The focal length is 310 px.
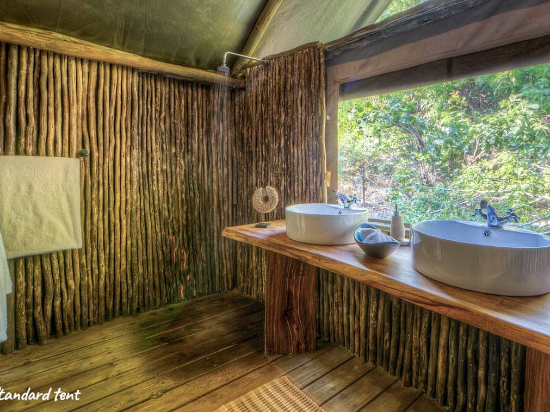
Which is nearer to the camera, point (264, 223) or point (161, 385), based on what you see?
point (161, 385)

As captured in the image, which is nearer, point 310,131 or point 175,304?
point 310,131

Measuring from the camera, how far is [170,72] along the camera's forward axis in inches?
112

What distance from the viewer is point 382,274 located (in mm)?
1360

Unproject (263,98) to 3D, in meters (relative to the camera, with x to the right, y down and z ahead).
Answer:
(-0.11, -1.03, 2.95)

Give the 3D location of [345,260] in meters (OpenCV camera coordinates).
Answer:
(0.37, 0.28, 1.59)

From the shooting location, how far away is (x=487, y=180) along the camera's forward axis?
225 cm

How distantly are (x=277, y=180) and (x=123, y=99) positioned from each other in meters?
1.54

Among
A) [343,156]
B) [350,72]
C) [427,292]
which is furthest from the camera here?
[343,156]

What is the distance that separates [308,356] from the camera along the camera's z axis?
2.31 metres

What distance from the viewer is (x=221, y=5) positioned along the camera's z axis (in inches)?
102

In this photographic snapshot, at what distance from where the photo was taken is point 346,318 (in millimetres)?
2391

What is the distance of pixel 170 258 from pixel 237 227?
1.05 m

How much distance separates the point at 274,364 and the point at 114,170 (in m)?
2.10

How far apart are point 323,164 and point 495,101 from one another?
4.17 feet

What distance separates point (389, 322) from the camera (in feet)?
6.92

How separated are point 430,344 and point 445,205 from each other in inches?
42.7

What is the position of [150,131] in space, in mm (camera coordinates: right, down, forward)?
(-1164, -702, 2906)

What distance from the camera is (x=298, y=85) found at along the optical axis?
8.55 feet

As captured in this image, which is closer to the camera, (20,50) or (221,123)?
(20,50)

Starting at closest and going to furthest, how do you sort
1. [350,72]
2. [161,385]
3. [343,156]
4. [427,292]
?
[427,292] < [161,385] < [350,72] < [343,156]

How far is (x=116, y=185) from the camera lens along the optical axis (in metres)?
2.75

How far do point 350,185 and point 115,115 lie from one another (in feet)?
7.32
